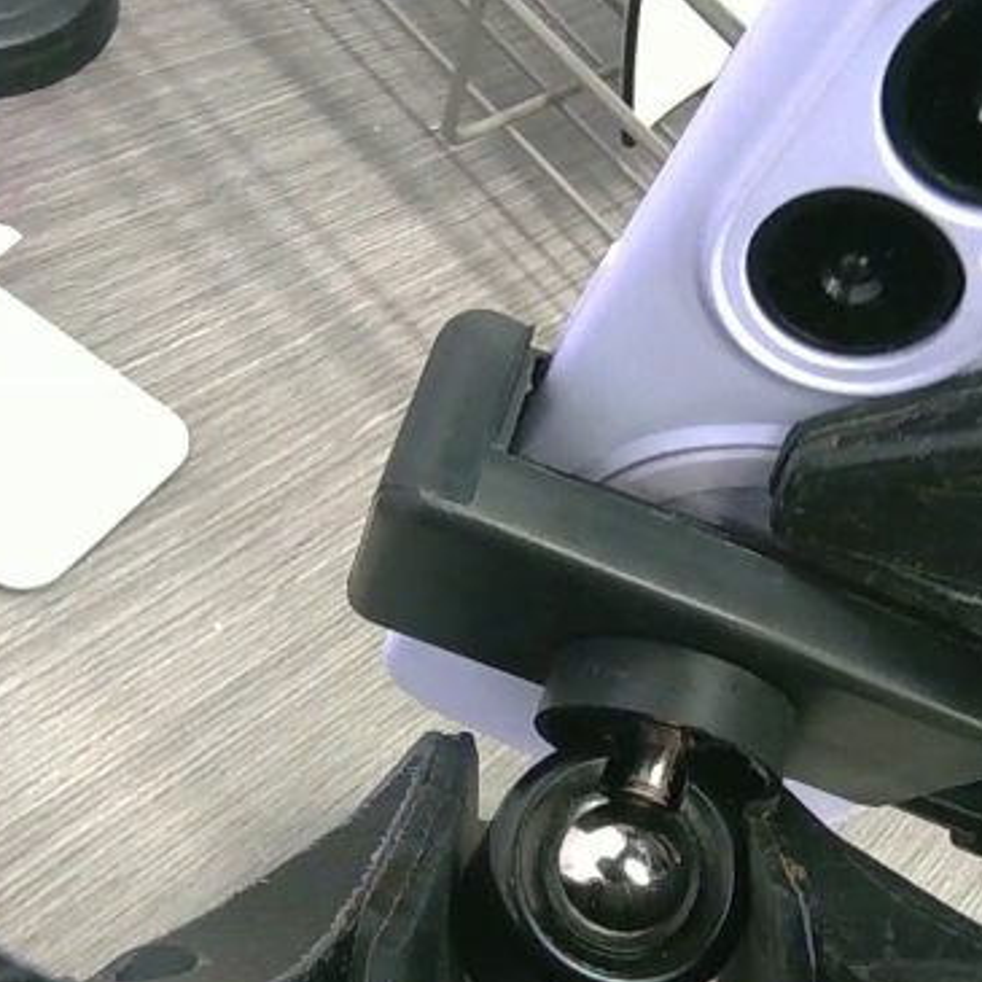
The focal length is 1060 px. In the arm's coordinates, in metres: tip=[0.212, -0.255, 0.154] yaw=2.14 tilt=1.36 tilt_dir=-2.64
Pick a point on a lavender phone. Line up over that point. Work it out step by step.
Lavender phone: at (908, 208)
Going straight down, the gripper lands at: (589, 770)
Gap right in the picture: about -0.008 m, ignoring height (the point only appears right of the landing spot because of the viewpoint)
Gap up in the picture: about 0.008 m
Picture right, in the arm's axes = (cos(yaw), sin(yaw)) = (cos(2.14), sin(2.14)) = (-0.539, 0.842)
Picture up, in the arm's axes = (-sin(yaw), cos(yaw)) = (-0.842, -0.539)
Move = gap right * picture right + gap up * picture up = -0.008 * (-0.539, 0.842) + 0.008 * (-0.842, -0.539) = (-0.002, -0.011) m
New position = tip + move = (0.212, -0.255) + (-0.002, -0.011) = (0.210, -0.266) m
Length of the move = sqrt((-0.002)^2 + (-0.011)^2) = 0.011 m
Lined up before moving (within 0.02 m)? 0.011 < 0.02, so yes
